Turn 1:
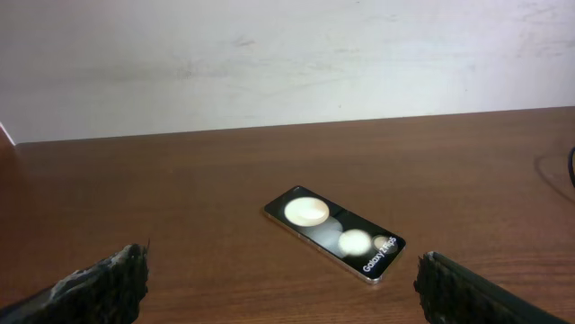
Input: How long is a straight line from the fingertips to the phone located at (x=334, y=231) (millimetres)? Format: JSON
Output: {"estimate_mm": 251}
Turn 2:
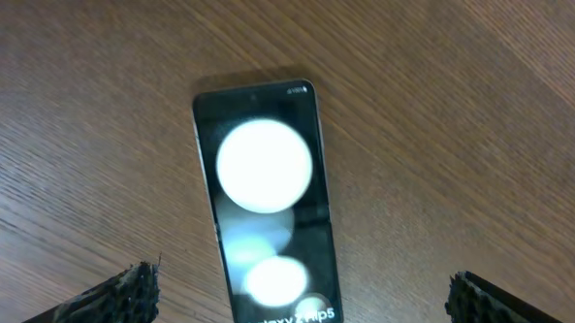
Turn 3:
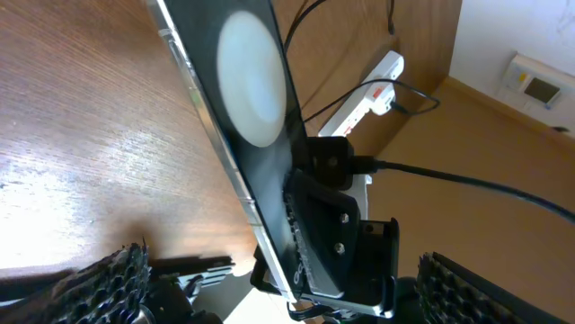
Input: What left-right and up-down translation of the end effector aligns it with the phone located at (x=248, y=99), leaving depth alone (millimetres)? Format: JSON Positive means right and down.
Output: {"right_mm": -15, "down_mm": -43}
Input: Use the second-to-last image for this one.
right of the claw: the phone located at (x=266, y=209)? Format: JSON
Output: {"estimate": false}
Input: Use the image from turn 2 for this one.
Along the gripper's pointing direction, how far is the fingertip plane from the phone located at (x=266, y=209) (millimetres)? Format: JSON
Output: {"estimate_mm": 94}
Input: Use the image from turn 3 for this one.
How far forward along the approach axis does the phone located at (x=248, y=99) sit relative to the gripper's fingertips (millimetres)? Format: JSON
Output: {"estimate_mm": 48}
